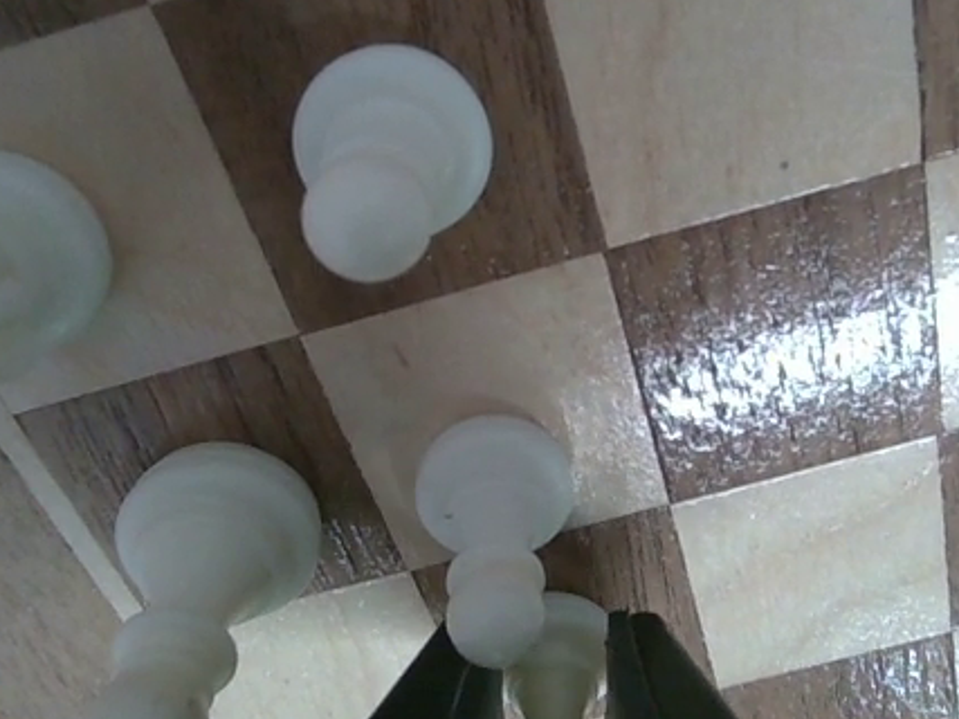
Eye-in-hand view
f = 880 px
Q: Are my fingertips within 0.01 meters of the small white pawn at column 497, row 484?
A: no
